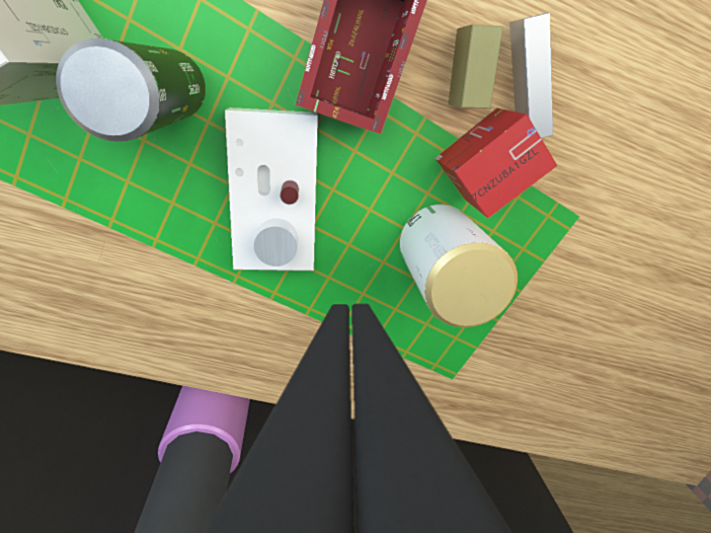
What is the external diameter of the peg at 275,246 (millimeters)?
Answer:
Roughly 37 mm
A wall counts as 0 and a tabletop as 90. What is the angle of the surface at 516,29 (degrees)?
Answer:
Roughly 0 deg
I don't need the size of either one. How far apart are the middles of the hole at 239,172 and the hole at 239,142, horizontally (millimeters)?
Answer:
Roughly 24 mm
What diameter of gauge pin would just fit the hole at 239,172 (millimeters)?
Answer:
Roughly 7 mm
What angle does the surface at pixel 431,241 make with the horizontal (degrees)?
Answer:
Roughly 90 deg
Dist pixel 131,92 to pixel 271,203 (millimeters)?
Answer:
Roughly 156 mm
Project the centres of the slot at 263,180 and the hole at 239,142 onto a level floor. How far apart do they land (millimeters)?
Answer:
Roughly 36 mm
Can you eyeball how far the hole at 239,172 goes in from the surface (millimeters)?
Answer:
Roughly 5 mm
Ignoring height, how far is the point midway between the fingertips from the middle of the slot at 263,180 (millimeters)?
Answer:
Roughly 52 mm
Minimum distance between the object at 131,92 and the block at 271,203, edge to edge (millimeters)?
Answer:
Roughly 20 mm
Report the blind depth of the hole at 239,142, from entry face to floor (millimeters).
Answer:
Roughly 3 mm
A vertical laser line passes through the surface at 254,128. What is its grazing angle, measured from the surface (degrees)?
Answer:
Roughly 90 deg
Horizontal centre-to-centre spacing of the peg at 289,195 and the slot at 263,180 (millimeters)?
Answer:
Roughly 23 mm
